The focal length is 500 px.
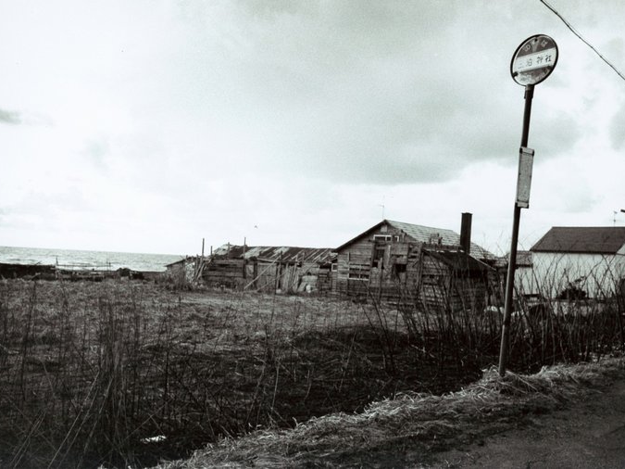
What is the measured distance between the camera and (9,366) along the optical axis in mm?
3820

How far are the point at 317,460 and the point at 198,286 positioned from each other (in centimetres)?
2304

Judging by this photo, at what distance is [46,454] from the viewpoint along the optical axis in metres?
3.42

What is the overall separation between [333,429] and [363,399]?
1.27 m

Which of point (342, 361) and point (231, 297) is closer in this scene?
point (342, 361)

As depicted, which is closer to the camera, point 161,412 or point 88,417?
point 88,417

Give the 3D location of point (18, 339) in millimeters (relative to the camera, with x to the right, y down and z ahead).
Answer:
(-4606, 1653, 7855)

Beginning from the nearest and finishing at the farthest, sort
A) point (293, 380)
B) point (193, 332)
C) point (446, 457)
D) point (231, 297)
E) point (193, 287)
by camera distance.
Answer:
point (446, 457) < point (293, 380) < point (193, 332) < point (231, 297) < point (193, 287)

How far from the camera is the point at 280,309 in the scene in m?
16.1

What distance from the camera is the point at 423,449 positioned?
11.4 feet

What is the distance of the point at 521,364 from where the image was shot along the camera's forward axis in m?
6.20

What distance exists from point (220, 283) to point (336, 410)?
2740 cm

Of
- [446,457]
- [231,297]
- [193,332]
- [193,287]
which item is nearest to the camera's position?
[446,457]

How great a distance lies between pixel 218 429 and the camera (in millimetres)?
3946

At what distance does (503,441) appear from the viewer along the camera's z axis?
3.67 metres

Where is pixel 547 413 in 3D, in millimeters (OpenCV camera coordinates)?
(2104, 1604, 4407)

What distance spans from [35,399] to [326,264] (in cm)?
2552

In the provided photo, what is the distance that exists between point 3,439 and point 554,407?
4563mm

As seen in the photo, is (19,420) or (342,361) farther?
(342,361)

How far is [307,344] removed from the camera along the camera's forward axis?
8.00m

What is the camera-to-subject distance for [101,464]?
10.7 feet

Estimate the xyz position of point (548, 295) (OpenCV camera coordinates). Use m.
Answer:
(3.17, 0.82, 6.61)

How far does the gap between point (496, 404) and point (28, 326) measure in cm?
392
